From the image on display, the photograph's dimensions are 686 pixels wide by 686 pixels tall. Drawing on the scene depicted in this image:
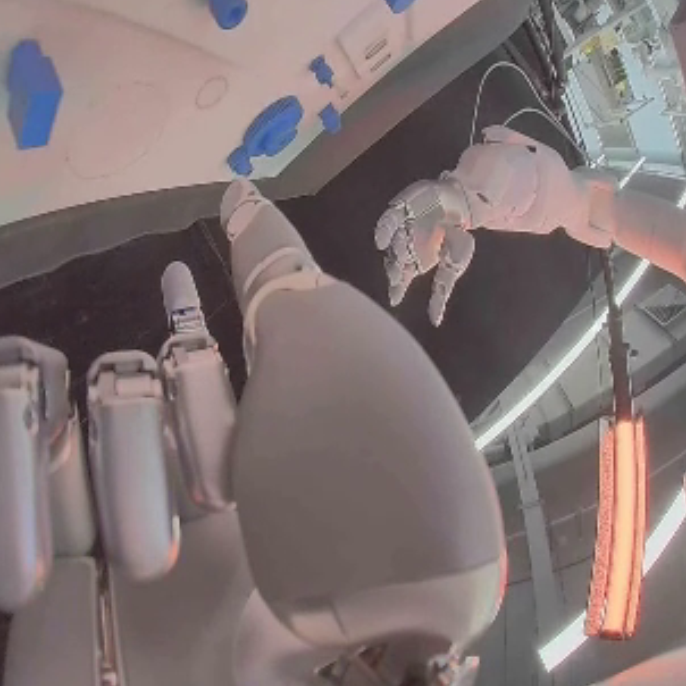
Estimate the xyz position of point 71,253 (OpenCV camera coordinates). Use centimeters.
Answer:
(-21.4, -5.8, 17.6)

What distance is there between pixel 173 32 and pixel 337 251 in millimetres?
923

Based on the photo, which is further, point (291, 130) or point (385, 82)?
point (385, 82)

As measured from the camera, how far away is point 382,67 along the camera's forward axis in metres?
0.29

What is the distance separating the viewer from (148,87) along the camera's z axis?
0.11 metres

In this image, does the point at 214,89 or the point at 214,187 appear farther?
the point at 214,187

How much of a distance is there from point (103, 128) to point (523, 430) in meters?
3.75

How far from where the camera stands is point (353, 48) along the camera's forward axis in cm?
20.9

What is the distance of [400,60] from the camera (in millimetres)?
319

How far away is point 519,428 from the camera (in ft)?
10.09

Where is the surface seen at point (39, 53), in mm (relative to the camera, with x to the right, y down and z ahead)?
(-93, -77, 47)

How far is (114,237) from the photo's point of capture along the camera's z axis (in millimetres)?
216

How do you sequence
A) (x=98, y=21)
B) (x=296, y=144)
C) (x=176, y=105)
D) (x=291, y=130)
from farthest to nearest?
(x=296, y=144), (x=291, y=130), (x=176, y=105), (x=98, y=21)

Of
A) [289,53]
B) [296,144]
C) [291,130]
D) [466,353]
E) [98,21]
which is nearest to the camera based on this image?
[98,21]

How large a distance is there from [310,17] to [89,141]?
0.471 ft

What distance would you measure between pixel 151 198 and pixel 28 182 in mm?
134

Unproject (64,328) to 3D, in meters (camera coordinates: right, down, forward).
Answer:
(-0.612, -0.020, 0.492)

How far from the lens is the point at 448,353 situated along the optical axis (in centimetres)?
129.4

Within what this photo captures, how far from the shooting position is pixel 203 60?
0.12m

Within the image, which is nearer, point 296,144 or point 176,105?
point 176,105

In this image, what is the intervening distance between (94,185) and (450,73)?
2.231ft

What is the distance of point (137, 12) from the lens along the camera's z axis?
64 mm

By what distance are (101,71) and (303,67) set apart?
0.539ft
